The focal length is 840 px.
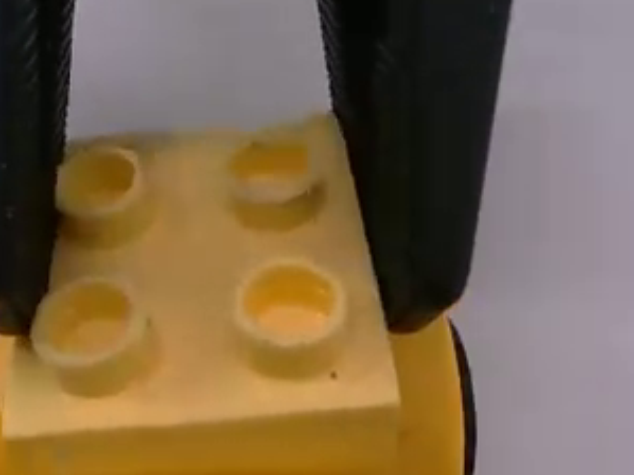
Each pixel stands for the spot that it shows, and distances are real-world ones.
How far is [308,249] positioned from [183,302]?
0.01 m

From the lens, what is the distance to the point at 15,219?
6.6 centimetres

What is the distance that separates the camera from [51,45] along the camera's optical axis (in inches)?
2.94

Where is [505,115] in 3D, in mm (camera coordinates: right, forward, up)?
(39, 182, 25)

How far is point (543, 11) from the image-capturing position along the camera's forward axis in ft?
0.70

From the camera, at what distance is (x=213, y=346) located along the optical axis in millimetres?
75

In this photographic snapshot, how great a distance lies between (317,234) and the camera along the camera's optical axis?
8.2 cm

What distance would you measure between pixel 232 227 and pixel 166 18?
13.2 centimetres

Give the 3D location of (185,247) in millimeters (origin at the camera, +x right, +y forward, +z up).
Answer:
(-13, 82, -1)

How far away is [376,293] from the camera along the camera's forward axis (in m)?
0.08

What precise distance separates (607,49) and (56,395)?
167 mm

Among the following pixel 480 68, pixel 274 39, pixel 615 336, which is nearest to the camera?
pixel 480 68

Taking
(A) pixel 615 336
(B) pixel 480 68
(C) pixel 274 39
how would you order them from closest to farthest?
(B) pixel 480 68 → (A) pixel 615 336 → (C) pixel 274 39

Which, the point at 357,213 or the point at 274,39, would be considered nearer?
the point at 357,213

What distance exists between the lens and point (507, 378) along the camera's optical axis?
132mm

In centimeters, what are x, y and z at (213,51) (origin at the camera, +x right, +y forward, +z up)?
(-2.4, 19.3, 4.3)

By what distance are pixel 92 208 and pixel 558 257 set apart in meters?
0.10

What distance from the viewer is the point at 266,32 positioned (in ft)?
0.65

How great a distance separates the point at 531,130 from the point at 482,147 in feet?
0.37

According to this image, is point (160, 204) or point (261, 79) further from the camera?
point (261, 79)

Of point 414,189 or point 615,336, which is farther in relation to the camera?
point 615,336

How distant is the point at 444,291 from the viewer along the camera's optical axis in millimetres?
74

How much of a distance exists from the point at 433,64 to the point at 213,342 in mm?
31
